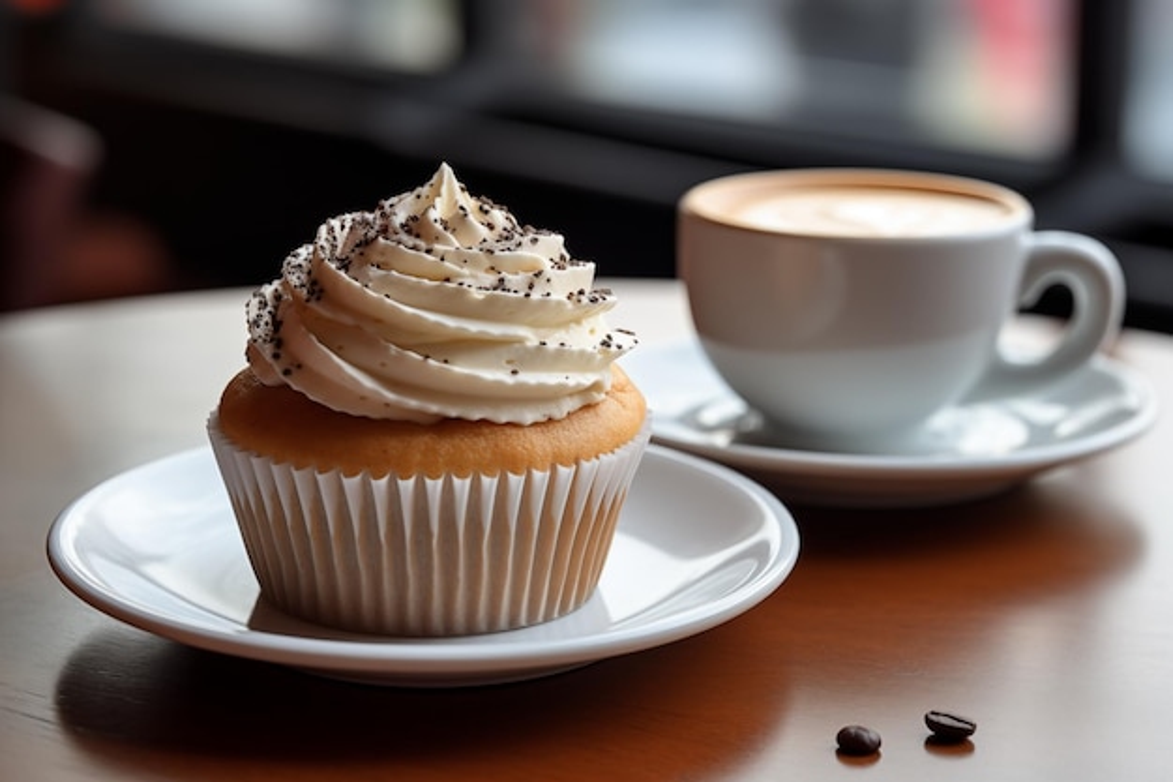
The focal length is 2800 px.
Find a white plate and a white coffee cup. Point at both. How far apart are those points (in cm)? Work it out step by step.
White plate: pixel (218, 604), depth ≈ 52.8 cm
White coffee cup: pixel (879, 297), depth ≈ 62.0 cm
Difference across the image ≈ 14.8 cm
Depth difference = 62.0 − 52.8 = 9.2 cm
Total distance = √(difference across the image² + depth difference²) = √(14.8² + 9.2²) = 17.4 cm
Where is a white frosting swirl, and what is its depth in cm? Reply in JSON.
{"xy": [435, 314], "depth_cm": 52.3}
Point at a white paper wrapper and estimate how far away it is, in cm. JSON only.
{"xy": [426, 542], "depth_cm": 51.6}
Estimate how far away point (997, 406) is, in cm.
67.9
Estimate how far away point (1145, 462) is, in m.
0.654
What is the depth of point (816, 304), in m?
0.624
